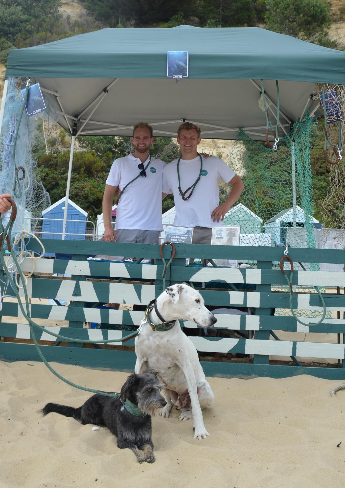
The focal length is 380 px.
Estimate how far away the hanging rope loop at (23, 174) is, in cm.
377.9
